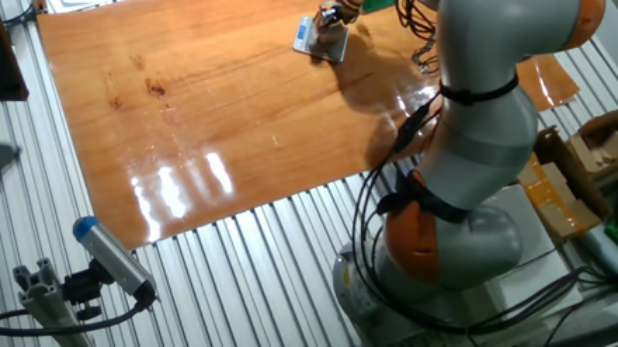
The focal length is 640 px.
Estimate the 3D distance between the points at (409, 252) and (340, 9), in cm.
63.0
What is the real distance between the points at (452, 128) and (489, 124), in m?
0.06
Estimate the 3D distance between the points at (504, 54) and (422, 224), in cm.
28.3
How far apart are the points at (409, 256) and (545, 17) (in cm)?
39.9
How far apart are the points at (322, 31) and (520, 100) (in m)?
0.70
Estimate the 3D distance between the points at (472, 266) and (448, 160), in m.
0.17
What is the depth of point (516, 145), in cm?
88.7
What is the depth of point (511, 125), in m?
0.87
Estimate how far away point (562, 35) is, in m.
0.82
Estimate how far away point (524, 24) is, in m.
0.81
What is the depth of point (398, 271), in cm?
99.1
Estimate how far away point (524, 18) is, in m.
0.80
